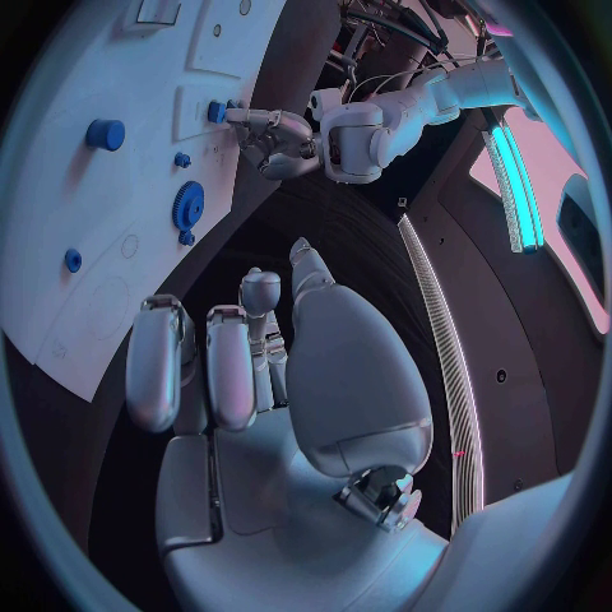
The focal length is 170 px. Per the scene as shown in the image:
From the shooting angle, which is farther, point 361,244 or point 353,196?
point 353,196

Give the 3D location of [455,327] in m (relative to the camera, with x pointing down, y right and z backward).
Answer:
(0.142, 1.309, -1.107)

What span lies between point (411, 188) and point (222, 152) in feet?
10.434

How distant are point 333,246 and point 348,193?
4.542 ft

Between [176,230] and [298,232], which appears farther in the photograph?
[298,232]

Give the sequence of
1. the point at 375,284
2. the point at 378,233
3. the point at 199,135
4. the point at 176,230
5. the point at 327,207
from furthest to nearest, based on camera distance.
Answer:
the point at 378,233 → the point at 327,207 → the point at 375,284 → the point at 176,230 → the point at 199,135

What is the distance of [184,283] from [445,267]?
2102 millimetres

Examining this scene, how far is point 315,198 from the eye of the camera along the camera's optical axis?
1437 millimetres

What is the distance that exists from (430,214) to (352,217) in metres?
1.365

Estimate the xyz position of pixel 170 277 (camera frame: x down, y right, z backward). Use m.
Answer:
(-0.040, -0.225, -0.244)

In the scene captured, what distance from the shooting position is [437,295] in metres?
1.406

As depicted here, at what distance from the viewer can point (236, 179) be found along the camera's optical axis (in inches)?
12.90

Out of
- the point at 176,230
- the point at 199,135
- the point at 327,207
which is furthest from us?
the point at 327,207

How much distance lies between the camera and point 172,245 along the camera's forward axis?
212 millimetres

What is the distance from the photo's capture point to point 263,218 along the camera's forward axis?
91.7 centimetres

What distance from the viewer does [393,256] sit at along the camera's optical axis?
5.434 feet

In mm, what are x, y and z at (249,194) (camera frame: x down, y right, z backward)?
(-256, -148, -441)

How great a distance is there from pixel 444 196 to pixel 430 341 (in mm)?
1801

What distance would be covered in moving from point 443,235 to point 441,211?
1.315 feet

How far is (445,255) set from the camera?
146.5 cm

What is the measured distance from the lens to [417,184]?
2.247m

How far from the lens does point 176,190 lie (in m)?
0.170

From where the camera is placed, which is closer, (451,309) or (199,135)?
(199,135)
